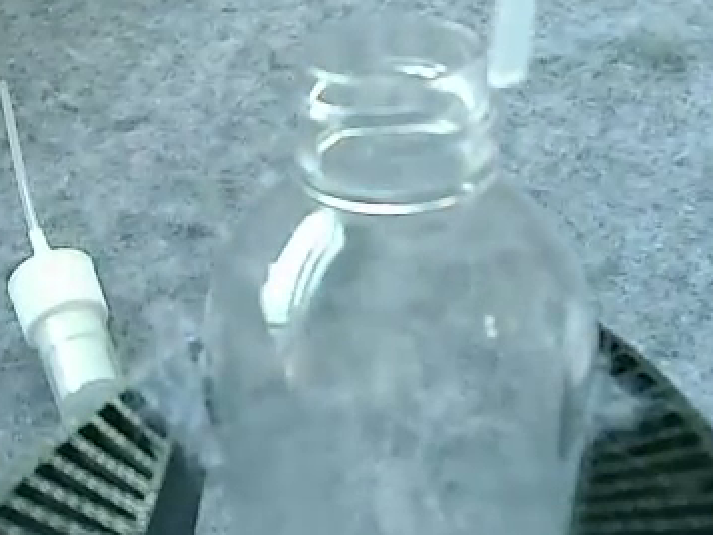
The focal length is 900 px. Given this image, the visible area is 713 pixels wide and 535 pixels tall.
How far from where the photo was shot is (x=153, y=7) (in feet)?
1.055

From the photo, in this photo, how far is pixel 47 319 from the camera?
0.719ft

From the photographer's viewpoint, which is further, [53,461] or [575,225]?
[575,225]

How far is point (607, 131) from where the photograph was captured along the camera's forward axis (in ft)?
0.881

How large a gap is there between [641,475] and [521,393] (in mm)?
15

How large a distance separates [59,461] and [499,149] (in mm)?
190

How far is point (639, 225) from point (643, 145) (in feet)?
0.098

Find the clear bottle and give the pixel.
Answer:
[401, 397]

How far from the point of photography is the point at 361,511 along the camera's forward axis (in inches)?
4.53

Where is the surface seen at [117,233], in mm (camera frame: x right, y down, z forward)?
(-69, -10, 256)

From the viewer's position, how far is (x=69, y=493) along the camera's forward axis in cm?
9.8

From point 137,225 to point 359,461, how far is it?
0.534ft

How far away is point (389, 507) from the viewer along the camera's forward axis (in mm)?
114

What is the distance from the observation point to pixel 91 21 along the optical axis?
31.9 centimetres

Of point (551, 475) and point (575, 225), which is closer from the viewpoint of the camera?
point (551, 475)

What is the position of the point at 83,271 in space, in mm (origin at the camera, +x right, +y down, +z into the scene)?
(-70, 1, 228)

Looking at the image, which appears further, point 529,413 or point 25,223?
point 25,223

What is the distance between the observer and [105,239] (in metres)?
0.255
